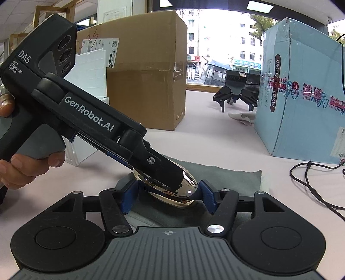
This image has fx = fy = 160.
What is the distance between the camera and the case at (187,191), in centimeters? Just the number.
12.3
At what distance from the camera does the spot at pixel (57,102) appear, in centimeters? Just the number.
7.3
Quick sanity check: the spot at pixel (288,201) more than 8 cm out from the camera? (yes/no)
Yes.
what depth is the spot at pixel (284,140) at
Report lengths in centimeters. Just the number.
25.3
